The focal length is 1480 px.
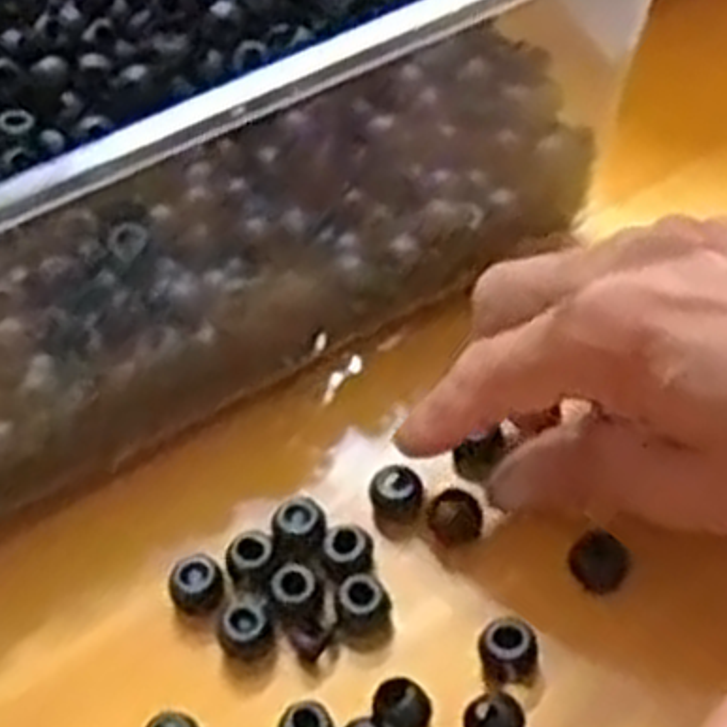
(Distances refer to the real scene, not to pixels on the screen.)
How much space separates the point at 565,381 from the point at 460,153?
4.33 inches

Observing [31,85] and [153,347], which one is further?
[31,85]

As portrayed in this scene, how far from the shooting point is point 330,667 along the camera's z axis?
40.8 cm

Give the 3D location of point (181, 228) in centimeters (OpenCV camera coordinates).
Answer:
(-5.8, -4.3, 46.8)

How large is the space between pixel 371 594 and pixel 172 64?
196 millimetres

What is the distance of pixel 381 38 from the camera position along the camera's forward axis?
13.75 inches

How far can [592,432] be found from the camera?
0.394 m

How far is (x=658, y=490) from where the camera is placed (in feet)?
1.289

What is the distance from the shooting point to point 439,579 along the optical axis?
0.421m

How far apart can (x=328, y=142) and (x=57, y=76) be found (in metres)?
0.100

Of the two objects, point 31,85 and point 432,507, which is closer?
point 432,507

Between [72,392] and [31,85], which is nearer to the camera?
[72,392]

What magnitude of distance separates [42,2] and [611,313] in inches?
9.86

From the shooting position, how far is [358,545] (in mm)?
417

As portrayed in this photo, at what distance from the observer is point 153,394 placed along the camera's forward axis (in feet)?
1.379

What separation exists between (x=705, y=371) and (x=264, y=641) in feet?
0.460

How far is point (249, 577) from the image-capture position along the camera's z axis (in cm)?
41.5

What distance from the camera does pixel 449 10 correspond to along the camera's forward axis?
0.352 m

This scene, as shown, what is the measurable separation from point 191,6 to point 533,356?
0.203 m

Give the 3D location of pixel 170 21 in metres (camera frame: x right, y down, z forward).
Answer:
(-0.066, -0.117, 0.500)

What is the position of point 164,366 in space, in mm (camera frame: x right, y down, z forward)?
(-56, 1, 421)
